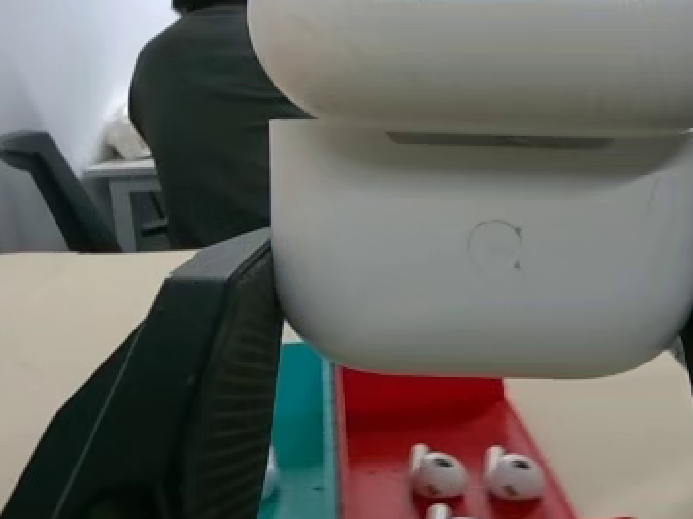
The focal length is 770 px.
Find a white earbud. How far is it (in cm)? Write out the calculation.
Pixel: (512, 477)
Endpoints: (485, 473), (544, 473)
Size in pixels = 544 - 485 = 59 px
True size ≈ 2.2 cm
Distance = focal length * true size / size in pixels = 770 * 2.2 / 59 = 28.7 cm
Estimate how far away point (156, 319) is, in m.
0.073
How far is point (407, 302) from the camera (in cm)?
8.7
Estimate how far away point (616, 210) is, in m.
0.084
